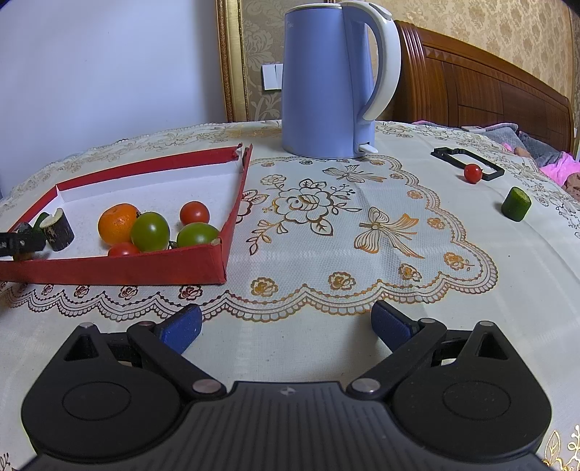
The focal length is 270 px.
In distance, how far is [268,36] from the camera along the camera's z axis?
67.8 cm

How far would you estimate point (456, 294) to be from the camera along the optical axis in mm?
160

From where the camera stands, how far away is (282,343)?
0.469 feet

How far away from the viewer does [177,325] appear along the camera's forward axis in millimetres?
104

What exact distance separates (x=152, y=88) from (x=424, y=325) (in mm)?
1021

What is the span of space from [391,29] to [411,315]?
0.306 metres

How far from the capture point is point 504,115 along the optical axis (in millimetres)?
894

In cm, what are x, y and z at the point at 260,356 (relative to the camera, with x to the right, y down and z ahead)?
(-1.4, 6.2, 13.7)

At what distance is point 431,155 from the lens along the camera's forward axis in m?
0.386

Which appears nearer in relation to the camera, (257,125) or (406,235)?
(406,235)

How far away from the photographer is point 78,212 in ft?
0.923

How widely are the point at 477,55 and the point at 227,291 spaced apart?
4.502 feet

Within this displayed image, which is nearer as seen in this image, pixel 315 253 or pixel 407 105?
pixel 315 253

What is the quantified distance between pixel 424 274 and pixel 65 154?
121.4cm

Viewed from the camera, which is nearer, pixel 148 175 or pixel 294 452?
pixel 294 452

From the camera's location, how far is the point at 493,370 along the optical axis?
0.164 ft

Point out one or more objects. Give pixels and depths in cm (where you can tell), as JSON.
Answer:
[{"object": "blue kettle", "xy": [326, 83], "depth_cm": 30.9}, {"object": "lace cloth", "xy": [326, 232]}, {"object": "red tomato", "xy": [473, 173], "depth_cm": 29.3}, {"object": "tray", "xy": [232, 214], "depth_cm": 19.0}, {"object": "wooden bed headboard", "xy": [489, 83], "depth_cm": 82.2}]

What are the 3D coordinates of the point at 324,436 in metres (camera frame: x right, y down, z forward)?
(0.007, 0.036, 0.041)
